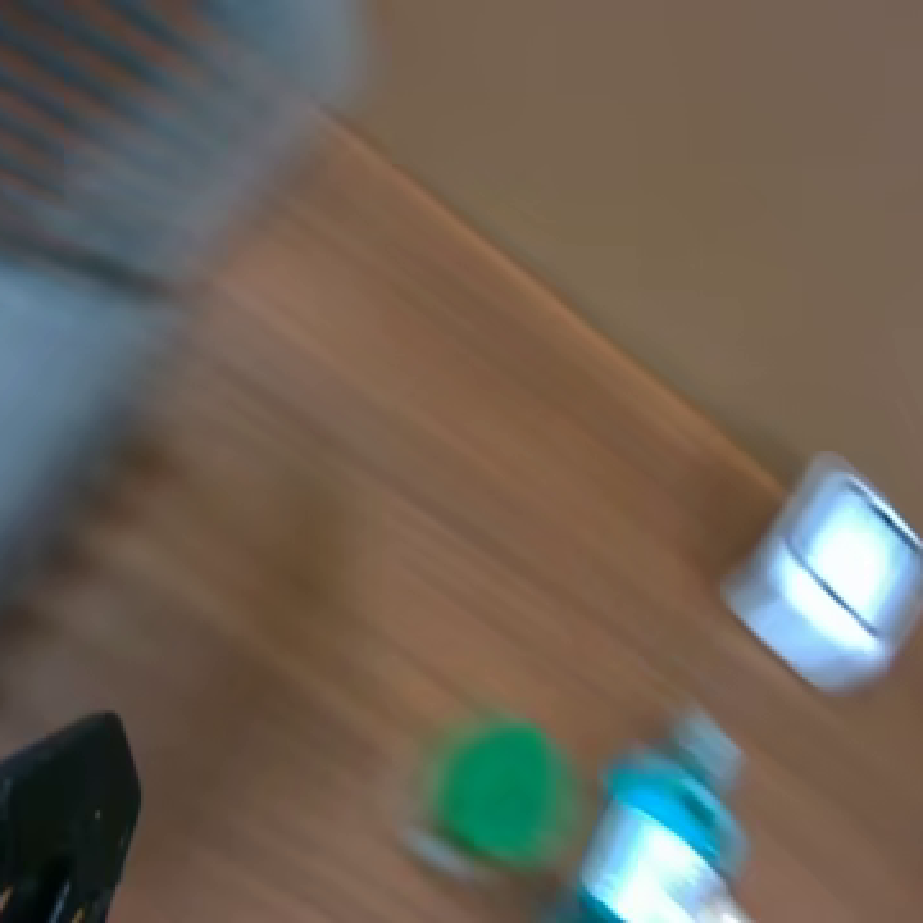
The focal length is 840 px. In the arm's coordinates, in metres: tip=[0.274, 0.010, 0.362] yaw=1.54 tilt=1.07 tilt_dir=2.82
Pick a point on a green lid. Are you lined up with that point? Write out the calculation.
Green lid: at (501, 798)
Where the gripper would land if it went straight down: (180, 908)
Error right in the picture ≈ 0.161 m
Error up in the picture ≈ 0.062 m
Picture right, in the arm's axes = (cos(yaw), sin(yaw)) = (cos(1.54), sin(1.54)) = (0.031, 1.000)
Picture up, in the arm's axes = (-sin(yaw), cos(yaw)) = (-1.000, 0.031)
Move = error right × picture right + error up × picture up = 0.161 × (0.031, 1.000) + 0.062 × (-1.000, 0.031) = (-0.057, 0.163) m
Goal = tip + move = (0.274, 0.010) + (-0.057, 0.163) = (0.217, 0.173) m
Length of the move = √((-0.057)² + 0.163²) = 0.173 m
Lined up (within 0.02 m)? 0.173 ≥ 0.02, so no
